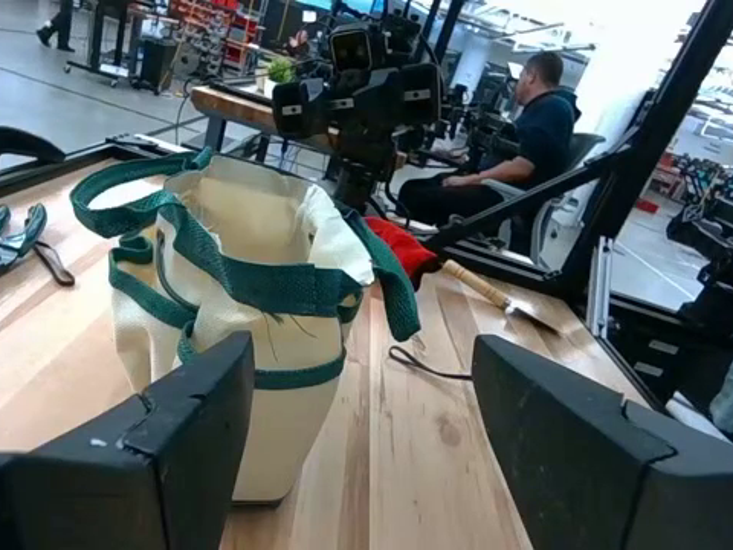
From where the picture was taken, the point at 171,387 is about 3 in away.
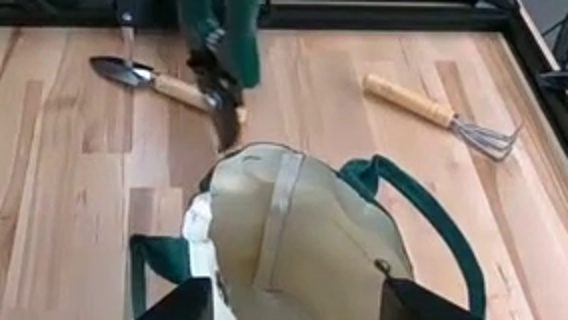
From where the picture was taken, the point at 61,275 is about 19 in away.
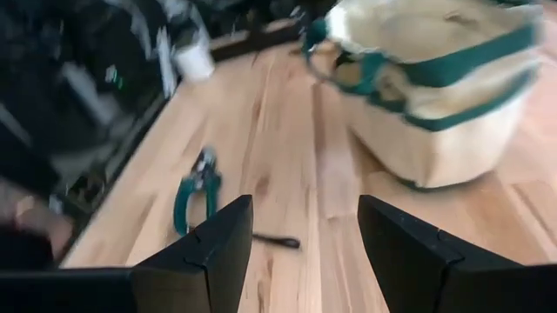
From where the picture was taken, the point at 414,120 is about 8 in away.
